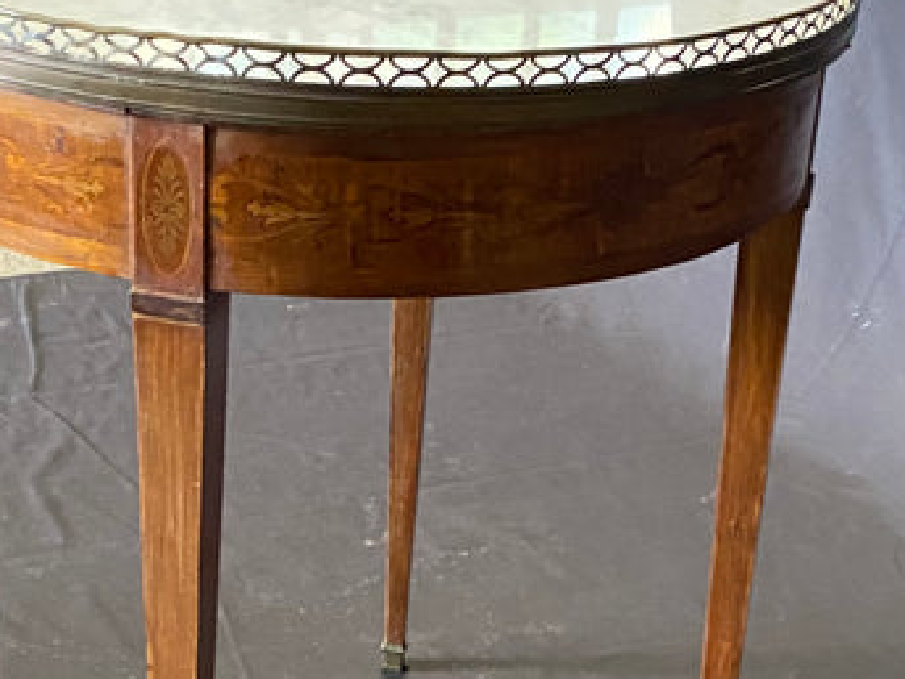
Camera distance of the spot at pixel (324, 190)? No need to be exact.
1.7 m.

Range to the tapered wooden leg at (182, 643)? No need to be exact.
1.8 m.

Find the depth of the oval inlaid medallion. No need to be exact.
1.7 m.

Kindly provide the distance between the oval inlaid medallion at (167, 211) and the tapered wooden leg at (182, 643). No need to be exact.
0.3 m.

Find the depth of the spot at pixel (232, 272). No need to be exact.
1.7 m.

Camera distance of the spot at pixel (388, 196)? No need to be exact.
1.7 m.

